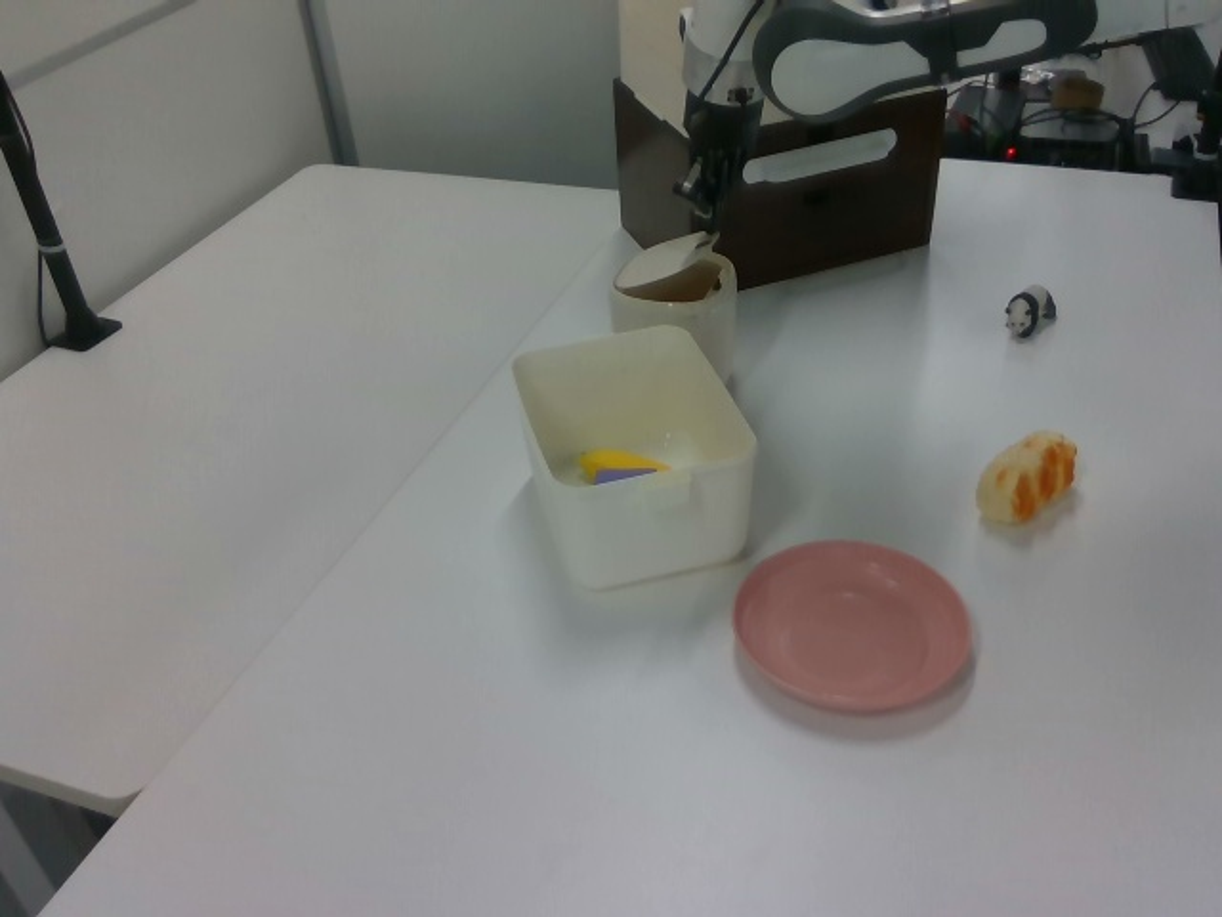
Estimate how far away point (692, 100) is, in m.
1.109
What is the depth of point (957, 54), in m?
0.903
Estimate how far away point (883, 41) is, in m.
0.908
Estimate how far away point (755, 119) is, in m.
1.117
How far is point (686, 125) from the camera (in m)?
1.138
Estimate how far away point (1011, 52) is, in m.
0.896
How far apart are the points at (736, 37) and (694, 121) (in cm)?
10.8
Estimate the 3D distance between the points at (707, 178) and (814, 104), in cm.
22.4
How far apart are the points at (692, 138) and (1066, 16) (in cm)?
37.2
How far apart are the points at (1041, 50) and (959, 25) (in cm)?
6.6
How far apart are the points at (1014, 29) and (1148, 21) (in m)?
0.106
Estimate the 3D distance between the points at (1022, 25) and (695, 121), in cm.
33.1
